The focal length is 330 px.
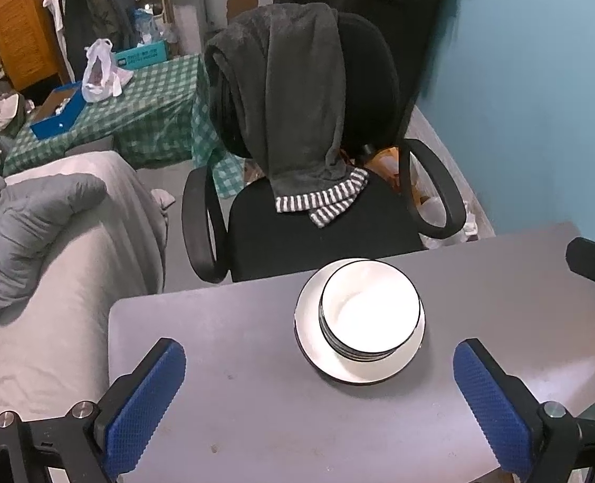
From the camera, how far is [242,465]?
0.333 meters

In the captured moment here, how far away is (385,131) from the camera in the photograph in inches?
31.75

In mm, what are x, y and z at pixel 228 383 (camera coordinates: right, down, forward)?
(-93, 187, 393)

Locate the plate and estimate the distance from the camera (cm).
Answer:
(362,374), 36.0 cm

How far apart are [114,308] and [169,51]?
171.9 centimetres

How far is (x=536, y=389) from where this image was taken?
36.8cm

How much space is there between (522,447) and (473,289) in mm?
469

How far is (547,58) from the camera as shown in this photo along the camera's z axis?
1.624 ft

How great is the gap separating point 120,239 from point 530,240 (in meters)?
1.109

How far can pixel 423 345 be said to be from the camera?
421 millimetres

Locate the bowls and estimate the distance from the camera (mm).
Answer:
(371,309), 349 mm

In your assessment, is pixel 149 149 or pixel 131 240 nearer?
pixel 131 240

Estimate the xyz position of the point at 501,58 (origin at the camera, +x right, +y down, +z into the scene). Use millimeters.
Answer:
(546, -507, 648)

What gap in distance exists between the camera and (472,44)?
0.739 m

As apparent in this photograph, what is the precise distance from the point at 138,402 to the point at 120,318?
421mm

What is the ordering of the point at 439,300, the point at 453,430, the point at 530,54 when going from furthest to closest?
the point at 530,54, the point at 439,300, the point at 453,430

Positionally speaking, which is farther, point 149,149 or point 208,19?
point 208,19

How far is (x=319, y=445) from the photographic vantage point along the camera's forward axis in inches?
13.79

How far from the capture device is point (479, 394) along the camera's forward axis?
8.7 cm
